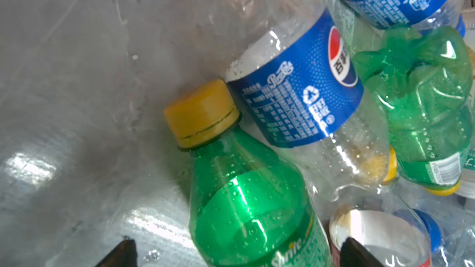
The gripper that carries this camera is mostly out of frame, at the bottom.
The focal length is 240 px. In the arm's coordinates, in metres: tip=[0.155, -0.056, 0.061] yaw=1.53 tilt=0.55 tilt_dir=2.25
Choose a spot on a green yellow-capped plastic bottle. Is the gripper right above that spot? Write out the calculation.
Green yellow-capped plastic bottle: pixel (239, 188)
Where the gripper would land: (237, 254)
Offset right in the picture ≈ 0.002 m
Offset up in the picture ≈ 0.024 m
Picture right, in the arm's axes = (cos(yaw), sin(yaw)) = (cos(1.53), sin(1.53)) = (0.041, 0.999)
Picture up, in the arm's axes = (-sin(yaw), cos(yaw)) = (-0.999, 0.041)
Move = offset right × picture right + offset up × picture up = 0.002 × (0.041, 0.999) + 0.024 × (-0.999, 0.041) = (-0.024, 0.003) m
New position = tip + move = (0.155, -0.056) + (-0.024, 0.003) = (0.131, -0.053) m
Distance to move = √((-0.024)² + 0.003²) = 0.024 m
Lined up (within 0.02 m)? 0.024 ≥ 0.02, so no
